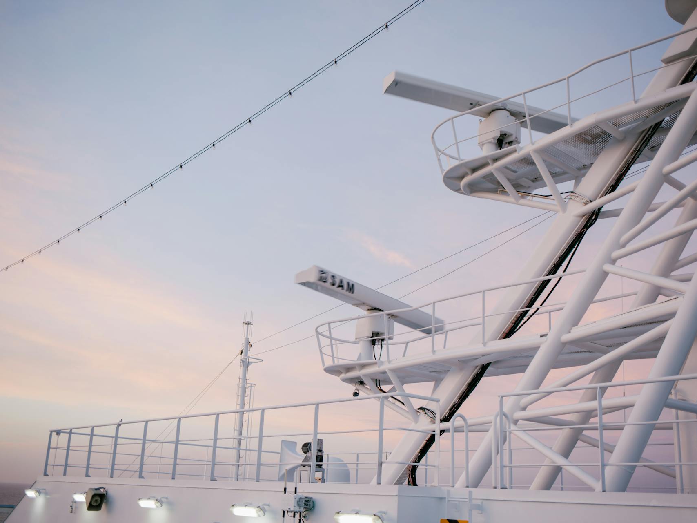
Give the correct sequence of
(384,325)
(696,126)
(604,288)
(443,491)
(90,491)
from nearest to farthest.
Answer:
(443,491) < (696,126) < (90,491) < (384,325) < (604,288)

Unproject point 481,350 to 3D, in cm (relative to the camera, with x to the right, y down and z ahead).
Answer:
(271, 181, 1329)

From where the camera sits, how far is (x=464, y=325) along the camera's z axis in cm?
1432

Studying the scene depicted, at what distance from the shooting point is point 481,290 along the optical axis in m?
13.3

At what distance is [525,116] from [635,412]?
7.90 metres

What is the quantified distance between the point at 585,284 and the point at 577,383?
471 inches

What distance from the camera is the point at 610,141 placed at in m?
13.6

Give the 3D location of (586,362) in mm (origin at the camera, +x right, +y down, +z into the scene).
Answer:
(5315, 2242, 14444)

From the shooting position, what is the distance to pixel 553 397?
19719 millimetres

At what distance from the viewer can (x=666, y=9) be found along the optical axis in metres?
13.8

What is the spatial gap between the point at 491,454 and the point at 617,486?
9.78 feet

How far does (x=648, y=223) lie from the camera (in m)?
10.5

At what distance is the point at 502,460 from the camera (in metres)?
8.48

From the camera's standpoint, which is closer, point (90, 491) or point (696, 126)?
point (696, 126)

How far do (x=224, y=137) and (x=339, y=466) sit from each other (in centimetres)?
1003

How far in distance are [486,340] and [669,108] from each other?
5838mm

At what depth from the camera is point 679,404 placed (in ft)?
32.4

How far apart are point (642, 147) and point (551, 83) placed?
2.53 meters

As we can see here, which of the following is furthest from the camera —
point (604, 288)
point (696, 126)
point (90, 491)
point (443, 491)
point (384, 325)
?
point (604, 288)

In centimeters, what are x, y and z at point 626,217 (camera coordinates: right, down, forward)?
(461, -73, 1070)

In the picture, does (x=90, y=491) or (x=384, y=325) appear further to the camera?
(x=384, y=325)

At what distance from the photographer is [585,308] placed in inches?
425
